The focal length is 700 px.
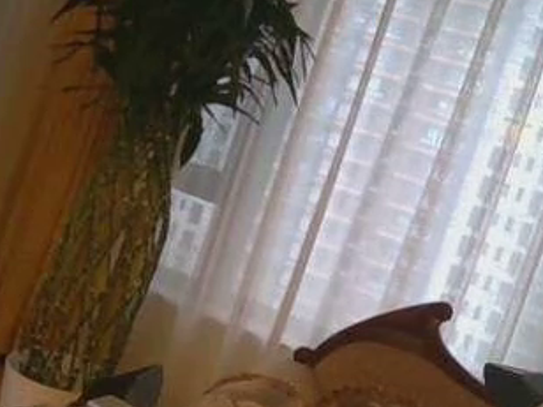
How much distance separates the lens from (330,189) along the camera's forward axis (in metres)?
2.527

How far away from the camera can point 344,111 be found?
99.92 inches

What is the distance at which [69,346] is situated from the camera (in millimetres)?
1893

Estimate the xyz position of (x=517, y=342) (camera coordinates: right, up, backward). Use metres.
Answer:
(0.842, -0.477, -2.348)

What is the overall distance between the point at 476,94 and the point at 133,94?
1.216 m

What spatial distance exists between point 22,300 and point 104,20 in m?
1.175

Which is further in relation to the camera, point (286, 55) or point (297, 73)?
point (297, 73)

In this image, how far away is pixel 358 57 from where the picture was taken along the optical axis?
2.535 m

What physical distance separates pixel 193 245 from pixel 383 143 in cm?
82.0

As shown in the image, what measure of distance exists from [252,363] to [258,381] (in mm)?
959

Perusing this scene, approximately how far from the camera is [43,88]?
2656 millimetres

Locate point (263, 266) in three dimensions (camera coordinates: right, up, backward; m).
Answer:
(-0.030, -0.236, -2.588)

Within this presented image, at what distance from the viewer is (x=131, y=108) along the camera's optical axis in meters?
1.881

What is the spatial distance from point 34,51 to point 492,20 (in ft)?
5.389

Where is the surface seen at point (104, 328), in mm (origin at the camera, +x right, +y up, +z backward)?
(-460, -345, -1921)

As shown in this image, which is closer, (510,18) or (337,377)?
(337,377)

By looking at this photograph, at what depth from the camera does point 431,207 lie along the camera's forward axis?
2442 millimetres

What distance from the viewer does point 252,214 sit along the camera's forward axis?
2.614 m

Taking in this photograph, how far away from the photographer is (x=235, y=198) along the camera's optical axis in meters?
2.640

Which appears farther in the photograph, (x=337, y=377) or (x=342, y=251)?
(x=342, y=251)

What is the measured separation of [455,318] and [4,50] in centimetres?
180.7
